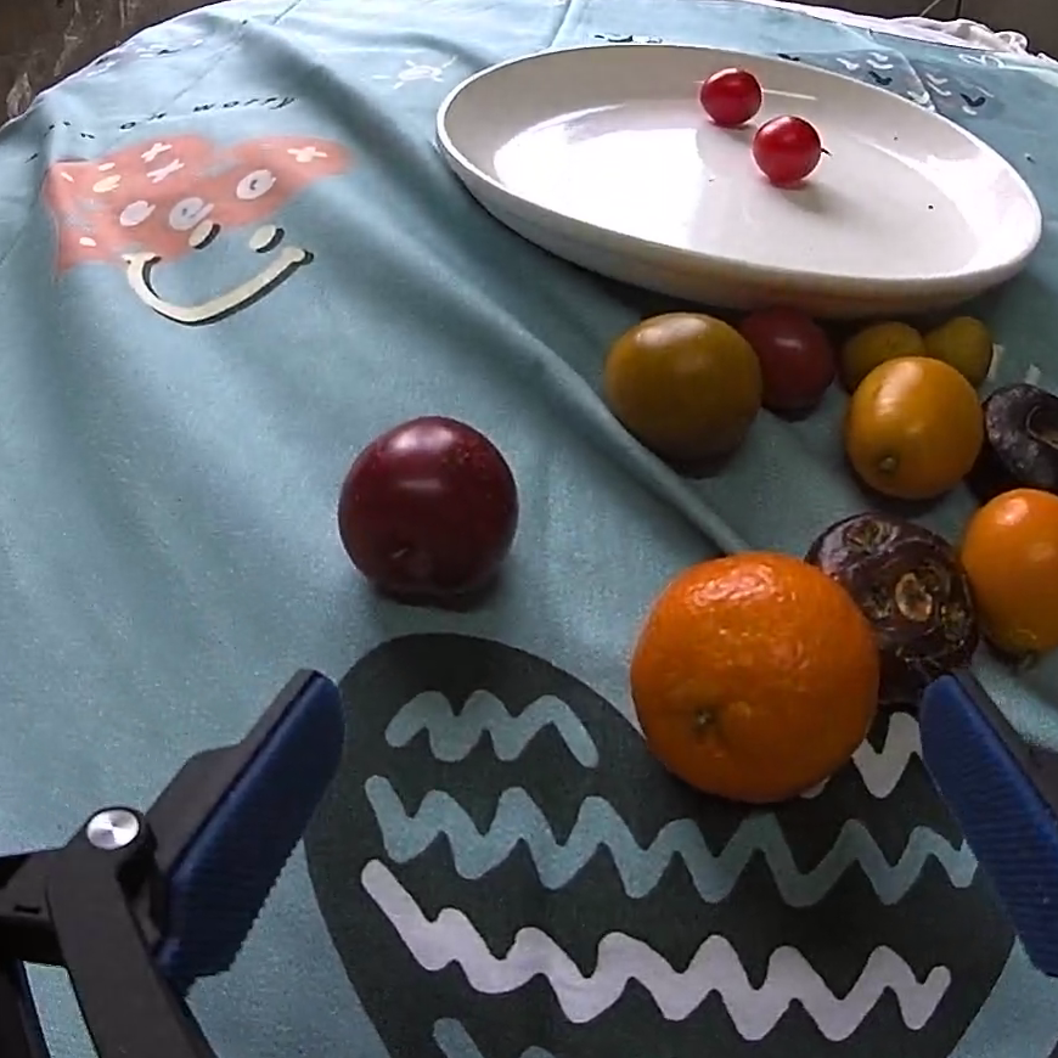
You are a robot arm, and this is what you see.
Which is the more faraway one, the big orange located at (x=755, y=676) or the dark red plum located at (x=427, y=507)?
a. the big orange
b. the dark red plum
b
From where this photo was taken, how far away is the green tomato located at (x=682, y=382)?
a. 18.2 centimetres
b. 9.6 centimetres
a
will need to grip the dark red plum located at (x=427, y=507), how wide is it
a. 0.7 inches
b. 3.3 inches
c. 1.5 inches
c
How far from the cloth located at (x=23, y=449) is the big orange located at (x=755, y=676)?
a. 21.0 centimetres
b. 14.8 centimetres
a
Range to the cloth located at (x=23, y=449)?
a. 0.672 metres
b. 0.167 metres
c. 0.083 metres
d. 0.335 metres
b
